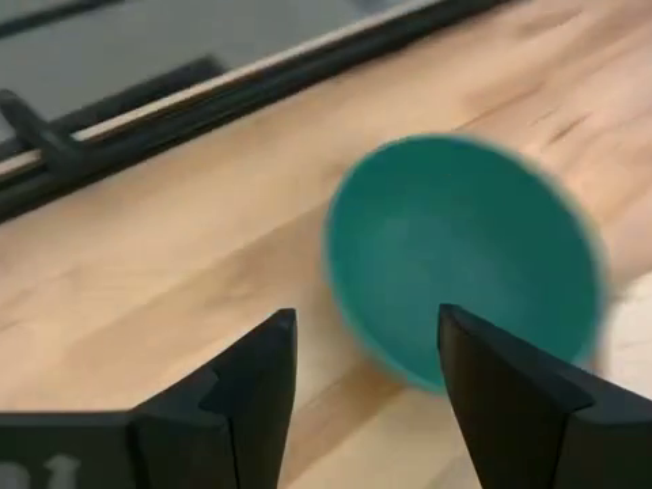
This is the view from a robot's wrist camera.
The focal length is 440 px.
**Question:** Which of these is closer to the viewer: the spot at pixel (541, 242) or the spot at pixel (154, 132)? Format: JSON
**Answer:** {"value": "spot at pixel (541, 242)"}

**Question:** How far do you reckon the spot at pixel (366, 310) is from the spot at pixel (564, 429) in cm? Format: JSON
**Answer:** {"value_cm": 20.3}

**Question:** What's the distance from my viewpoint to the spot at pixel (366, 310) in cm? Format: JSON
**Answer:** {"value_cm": 26.0}

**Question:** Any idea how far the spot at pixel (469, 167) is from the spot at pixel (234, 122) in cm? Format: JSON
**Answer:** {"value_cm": 17.1}

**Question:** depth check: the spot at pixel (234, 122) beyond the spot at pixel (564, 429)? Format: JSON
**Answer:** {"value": true}

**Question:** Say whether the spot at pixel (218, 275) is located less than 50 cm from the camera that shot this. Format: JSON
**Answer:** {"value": true}

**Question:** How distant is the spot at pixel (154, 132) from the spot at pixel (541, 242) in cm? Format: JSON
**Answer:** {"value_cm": 26.0}

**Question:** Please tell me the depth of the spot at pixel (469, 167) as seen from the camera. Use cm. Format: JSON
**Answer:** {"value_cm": 26.5}

